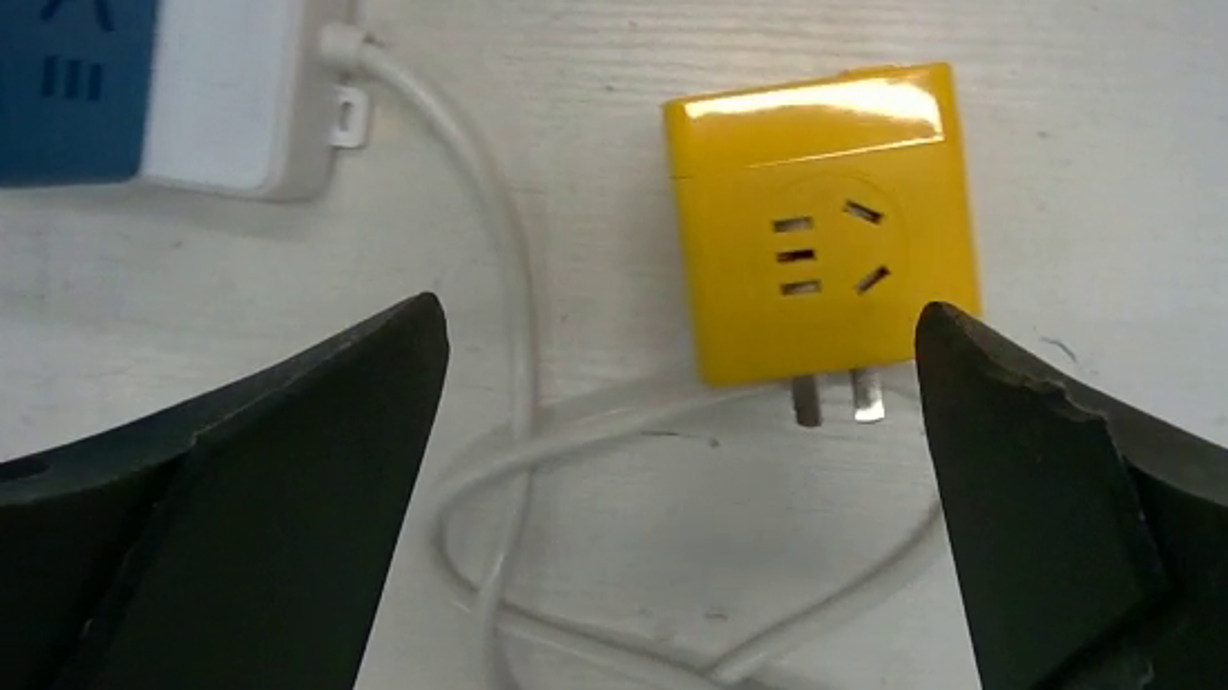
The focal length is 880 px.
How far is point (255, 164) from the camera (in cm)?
20.2
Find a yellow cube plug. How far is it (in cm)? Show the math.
Position in the image: (820, 224)
Endpoints: (685, 272), (972, 229)
Size in the image = √((972 - 685)² + (272 - 229)²) = 290 px
True size ≈ 5.8 cm
Depth = focal length × true size / size in the image = 880 × 5.8 / 290 = 17.6 cm
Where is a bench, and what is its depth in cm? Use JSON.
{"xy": [1164, 12], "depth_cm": 22.8}
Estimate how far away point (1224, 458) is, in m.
0.084
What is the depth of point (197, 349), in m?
0.235
